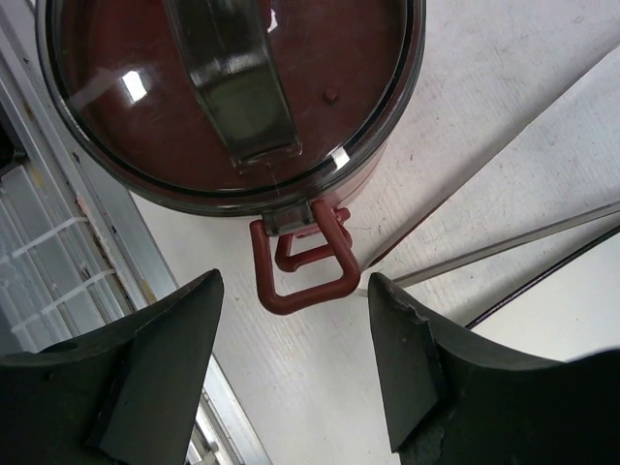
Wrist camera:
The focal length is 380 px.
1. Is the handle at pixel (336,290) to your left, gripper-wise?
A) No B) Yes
A)
